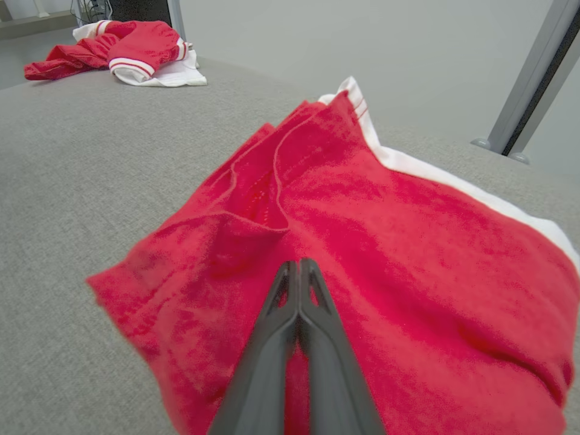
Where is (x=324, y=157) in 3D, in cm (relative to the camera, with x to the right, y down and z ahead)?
(1.6, -2.7, 13.9)

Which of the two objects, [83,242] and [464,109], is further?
[464,109]

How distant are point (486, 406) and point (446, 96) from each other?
64.5 centimetres

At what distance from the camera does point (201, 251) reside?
0.107 metres

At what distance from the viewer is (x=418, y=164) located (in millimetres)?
147

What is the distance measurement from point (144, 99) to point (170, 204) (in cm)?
20.1

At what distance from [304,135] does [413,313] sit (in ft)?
0.275

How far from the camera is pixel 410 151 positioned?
0.869ft

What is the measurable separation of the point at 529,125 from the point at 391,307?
0.608 meters

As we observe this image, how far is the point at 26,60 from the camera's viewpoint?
1900mm

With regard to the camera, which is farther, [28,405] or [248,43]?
[248,43]

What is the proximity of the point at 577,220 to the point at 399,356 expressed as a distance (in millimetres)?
209

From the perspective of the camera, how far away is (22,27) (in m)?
2.097

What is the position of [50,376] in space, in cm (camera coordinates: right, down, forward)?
(-10.5, 6.9, 12.2)

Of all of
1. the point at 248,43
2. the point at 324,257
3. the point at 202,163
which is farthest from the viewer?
the point at 248,43

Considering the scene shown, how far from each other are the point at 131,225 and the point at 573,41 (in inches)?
25.32

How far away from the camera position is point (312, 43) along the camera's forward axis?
75.0 cm

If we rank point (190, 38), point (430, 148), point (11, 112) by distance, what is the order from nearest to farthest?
point (430, 148), point (11, 112), point (190, 38)

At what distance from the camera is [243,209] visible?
125 millimetres

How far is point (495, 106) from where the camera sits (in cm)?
55.3

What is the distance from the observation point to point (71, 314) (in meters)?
0.142

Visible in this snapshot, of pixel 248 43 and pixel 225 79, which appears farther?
pixel 248 43

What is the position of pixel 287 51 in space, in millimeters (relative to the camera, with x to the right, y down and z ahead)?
(-7, -430, 806)
